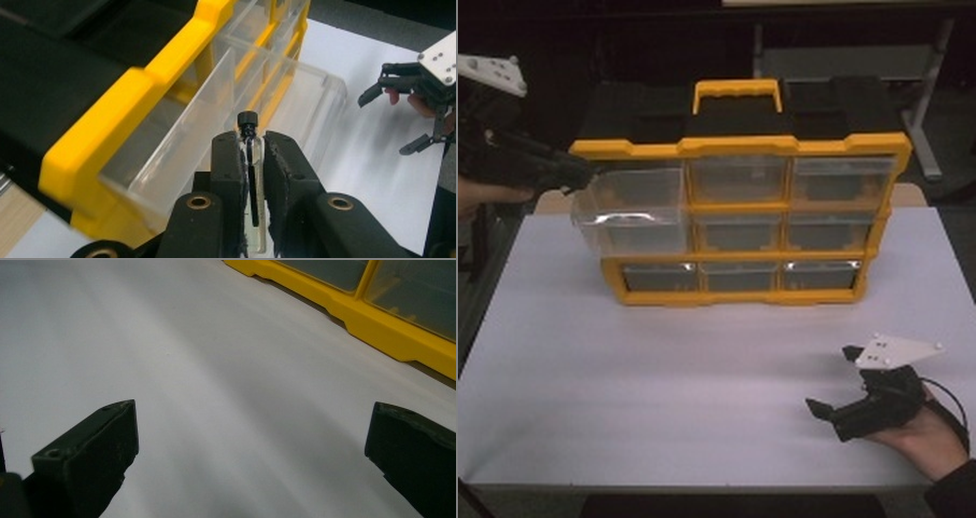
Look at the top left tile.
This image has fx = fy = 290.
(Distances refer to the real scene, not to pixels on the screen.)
(1) Let me check the distance from the spot at pixel (146, 85) to the spot at pixel (328, 20). Roughly is fine. Spell it out.
Solution: One thousand five hundred eighty-one millimetres
(2) Let me check the distance from the spot at pixel (376, 161) to the spot at pixel (85, 44). Roughly is fine. Spell it out.
Solution: Four hundred fifty-two millimetres
(3) Let me check the distance from the spot at pixel (417, 207) to the spot at pixel (77, 58). Roughly is fine. Spell it out.
Solution: Four hundred seventy-nine millimetres
